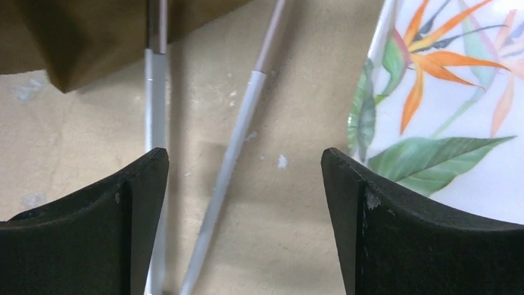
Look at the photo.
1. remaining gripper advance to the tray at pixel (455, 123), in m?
roughly 0.018 metres
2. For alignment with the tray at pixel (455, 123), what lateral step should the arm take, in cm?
10.4 centimetres right
